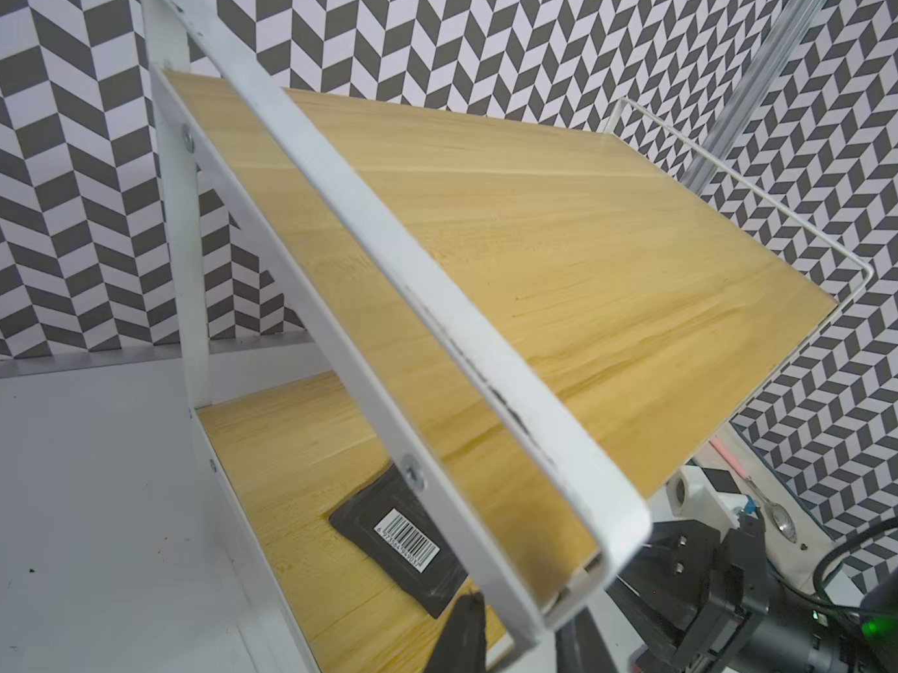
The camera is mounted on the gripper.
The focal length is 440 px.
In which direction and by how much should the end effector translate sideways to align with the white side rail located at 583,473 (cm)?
1.6 cm to the right.
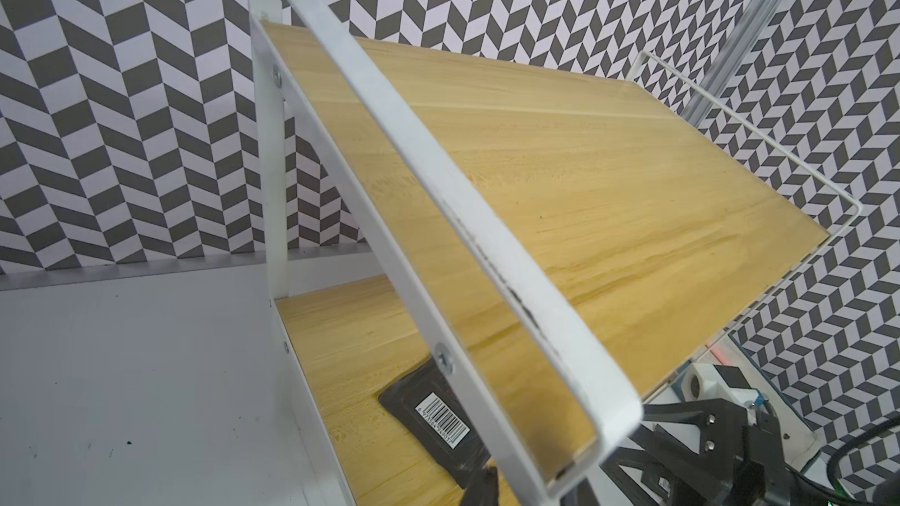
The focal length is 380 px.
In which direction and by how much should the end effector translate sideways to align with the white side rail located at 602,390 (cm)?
1.9 cm to the right.
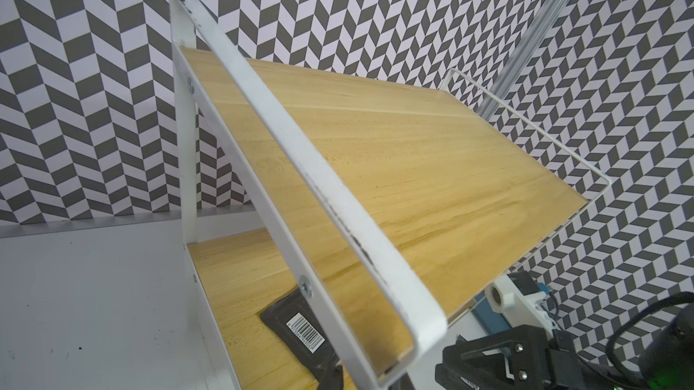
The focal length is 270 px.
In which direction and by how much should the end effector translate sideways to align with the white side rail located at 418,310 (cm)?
1.8 cm to the right.
